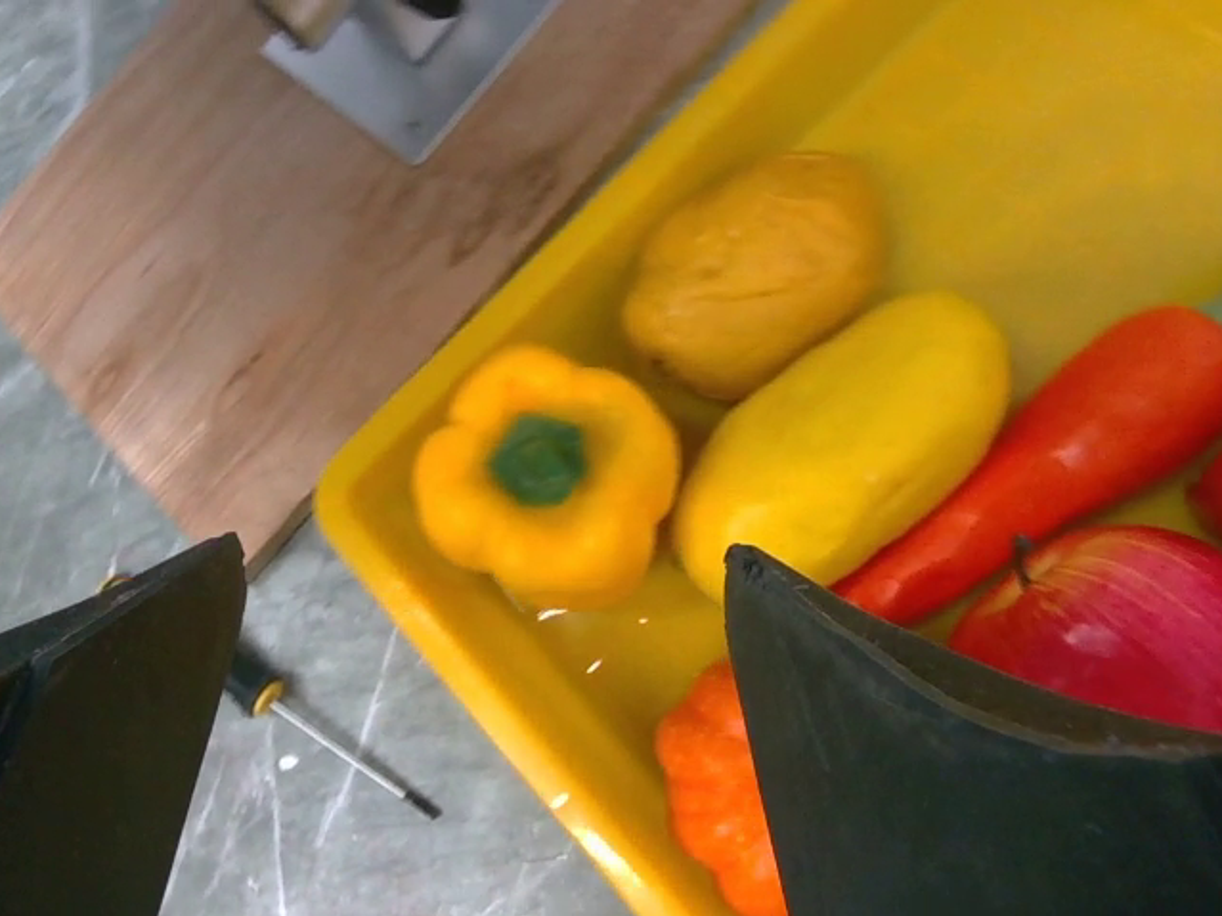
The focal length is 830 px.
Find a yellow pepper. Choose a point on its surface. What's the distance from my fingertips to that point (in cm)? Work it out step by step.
Where the fingertips would meet: at (478, 559), depth ≈ 14.9 cm
Yellow pepper: at (545, 479), depth ≈ 22.5 cm
Forward = object depth - fingertip depth = 22.5 - 14.9 = 7.6 cm
Right of the fingertips ≈ 1.5 cm
Down from the fingertips ≈ -1.2 cm
Total distance = sqrt(forward^2 + right^2 + down^2) = sqrt(7.6^2 + 1.5^2 + (-1.2)^2) = 7.8 cm
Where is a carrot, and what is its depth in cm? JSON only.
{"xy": [1081, 440], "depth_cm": 23.1}
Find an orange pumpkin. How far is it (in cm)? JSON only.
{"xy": [718, 785], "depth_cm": 22.4}
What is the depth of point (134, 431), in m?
0.346
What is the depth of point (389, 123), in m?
0.338
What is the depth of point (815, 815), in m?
0.102
